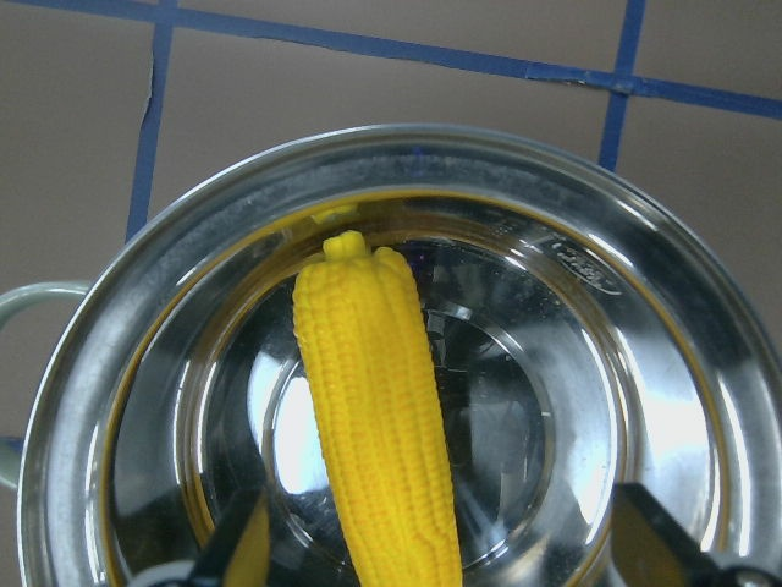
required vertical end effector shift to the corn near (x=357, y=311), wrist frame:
up: 4.8 cm
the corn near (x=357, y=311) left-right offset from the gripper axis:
left: 2.5 cm
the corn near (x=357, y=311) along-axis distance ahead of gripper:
4.0 cm
